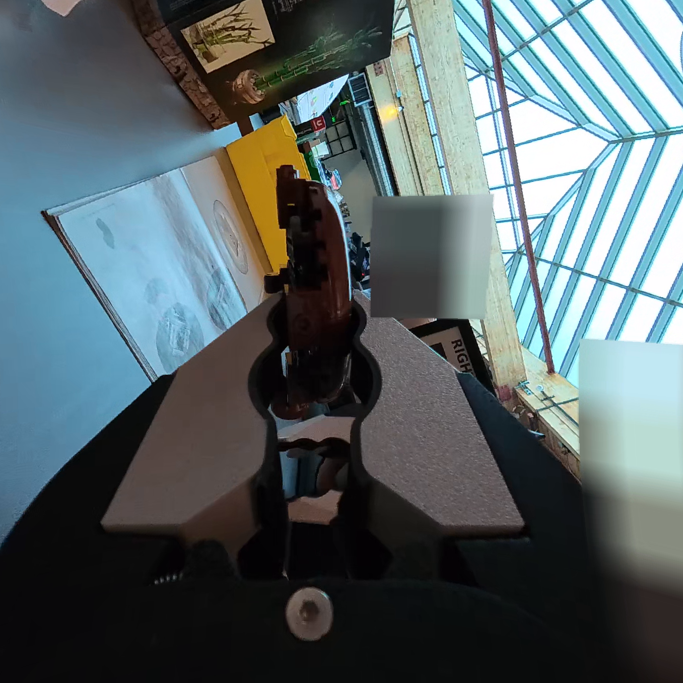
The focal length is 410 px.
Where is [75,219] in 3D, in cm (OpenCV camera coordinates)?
(-12.9, -5.9, 18.6)

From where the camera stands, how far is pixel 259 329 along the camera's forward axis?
10.9cm

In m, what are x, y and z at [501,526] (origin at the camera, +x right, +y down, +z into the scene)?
(0.025, 0.029, 0.066)

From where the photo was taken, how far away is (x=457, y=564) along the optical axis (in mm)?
63

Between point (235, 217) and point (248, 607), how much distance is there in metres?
0.522

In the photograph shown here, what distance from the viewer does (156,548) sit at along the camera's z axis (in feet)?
0.199

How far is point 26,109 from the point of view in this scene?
0.579 ft

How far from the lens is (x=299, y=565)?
12.19 inches

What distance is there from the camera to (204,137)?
1.607 ft

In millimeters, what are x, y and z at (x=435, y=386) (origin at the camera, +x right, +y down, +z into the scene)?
(20, 10, 93)

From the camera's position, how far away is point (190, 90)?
457mm

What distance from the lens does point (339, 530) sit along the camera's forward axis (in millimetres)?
292

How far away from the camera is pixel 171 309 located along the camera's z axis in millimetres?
257

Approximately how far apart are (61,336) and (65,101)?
143 mm
